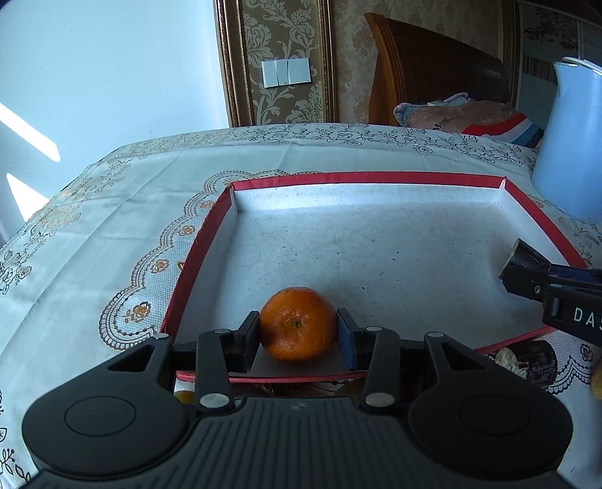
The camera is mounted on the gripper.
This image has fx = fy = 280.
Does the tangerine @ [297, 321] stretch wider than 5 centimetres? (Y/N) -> N
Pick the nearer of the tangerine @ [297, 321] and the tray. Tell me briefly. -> I'd say the tangerine.
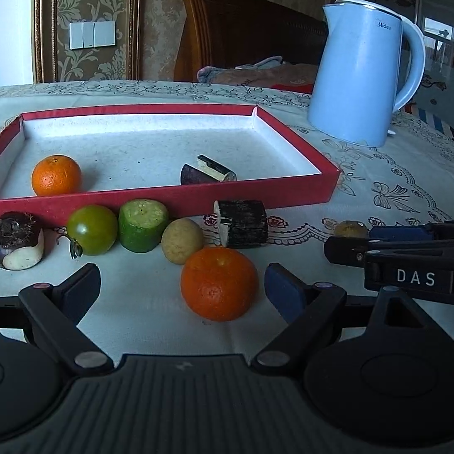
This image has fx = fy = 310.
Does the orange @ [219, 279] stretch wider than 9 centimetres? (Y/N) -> N
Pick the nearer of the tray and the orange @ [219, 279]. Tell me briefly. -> I'd say the orange.
